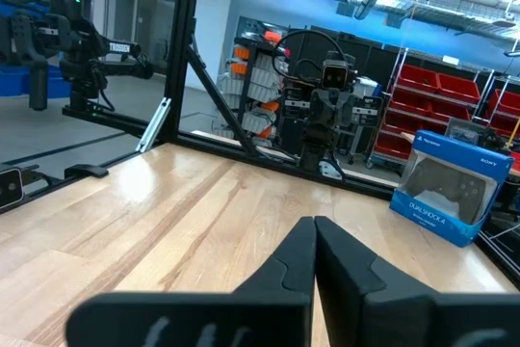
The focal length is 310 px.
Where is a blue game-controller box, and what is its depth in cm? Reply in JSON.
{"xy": [455, 174], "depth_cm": 59.9}
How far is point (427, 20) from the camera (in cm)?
473.9
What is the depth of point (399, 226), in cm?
62.0
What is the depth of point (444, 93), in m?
4.041
